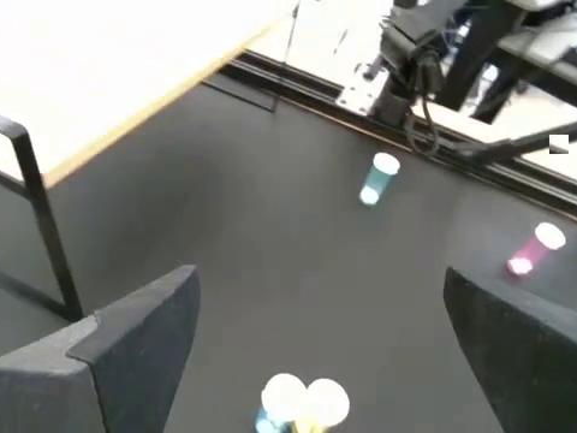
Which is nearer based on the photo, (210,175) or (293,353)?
(293,353)

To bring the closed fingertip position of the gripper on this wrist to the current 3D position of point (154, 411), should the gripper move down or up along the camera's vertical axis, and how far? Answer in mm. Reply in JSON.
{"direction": "down", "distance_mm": 21}

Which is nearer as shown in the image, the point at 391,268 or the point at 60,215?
the point at 60,215

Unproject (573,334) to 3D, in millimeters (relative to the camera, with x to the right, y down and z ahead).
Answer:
(49, 20, 67)

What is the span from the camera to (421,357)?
0.35m

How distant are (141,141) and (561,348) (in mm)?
481

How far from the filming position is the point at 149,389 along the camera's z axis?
0.08 m

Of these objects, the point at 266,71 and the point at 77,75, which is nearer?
the point at 77,75

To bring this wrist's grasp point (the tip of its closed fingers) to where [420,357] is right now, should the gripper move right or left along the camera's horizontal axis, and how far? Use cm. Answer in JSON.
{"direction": "right", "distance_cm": 11.0}

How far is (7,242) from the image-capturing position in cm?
34.2

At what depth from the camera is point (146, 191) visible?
1.377ft

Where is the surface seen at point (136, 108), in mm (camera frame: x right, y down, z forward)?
(-106, -75, 270)

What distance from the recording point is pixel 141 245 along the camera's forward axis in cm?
37.0

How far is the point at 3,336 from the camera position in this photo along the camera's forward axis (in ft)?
0.94

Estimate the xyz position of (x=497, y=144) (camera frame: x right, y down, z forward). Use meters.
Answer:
(0.296, -0.101, 0.554)

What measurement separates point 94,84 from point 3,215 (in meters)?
0.18

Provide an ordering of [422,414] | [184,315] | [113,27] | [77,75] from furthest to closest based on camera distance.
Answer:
1. [113,27]
2. [422,414]
3. [77,75]
4. [184,315]

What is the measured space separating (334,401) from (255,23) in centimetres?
37.4

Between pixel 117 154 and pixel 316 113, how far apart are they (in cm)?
30.0

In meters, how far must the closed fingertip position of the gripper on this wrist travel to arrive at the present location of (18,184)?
0.18

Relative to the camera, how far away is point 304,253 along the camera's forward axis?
0.41 meters

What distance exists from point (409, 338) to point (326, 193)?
0.20 meters

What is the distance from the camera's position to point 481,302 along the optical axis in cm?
8.9

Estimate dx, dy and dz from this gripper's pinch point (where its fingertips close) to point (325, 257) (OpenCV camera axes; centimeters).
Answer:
(3.0, 2.3, 30.0)

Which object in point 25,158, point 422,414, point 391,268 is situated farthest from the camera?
point 391,268

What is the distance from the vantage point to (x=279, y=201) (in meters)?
0.45

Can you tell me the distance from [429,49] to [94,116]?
43.5 cm
